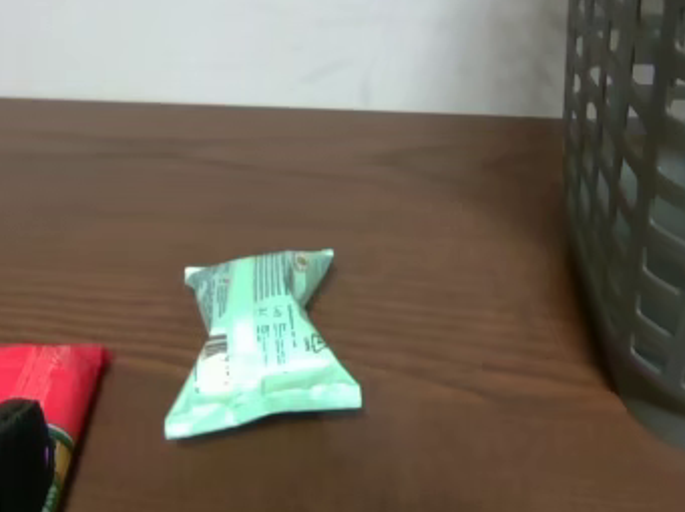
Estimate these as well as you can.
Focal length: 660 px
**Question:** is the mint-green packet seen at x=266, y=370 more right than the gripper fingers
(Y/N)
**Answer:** N

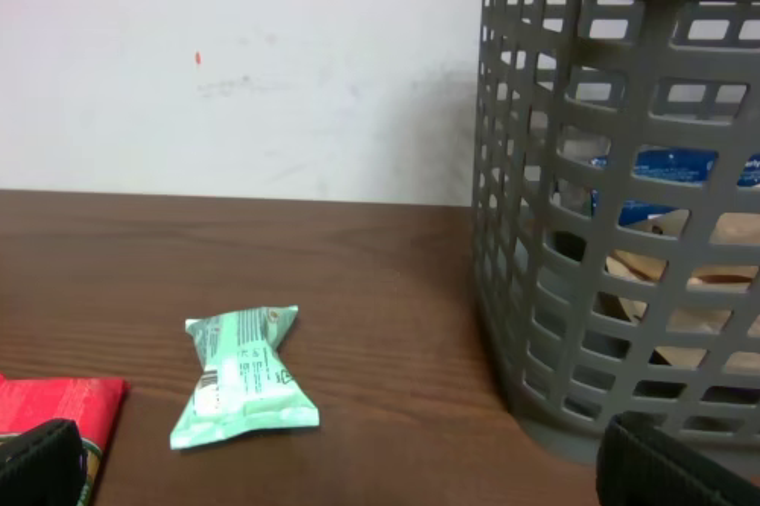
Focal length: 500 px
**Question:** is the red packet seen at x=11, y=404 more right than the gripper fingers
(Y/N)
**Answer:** N

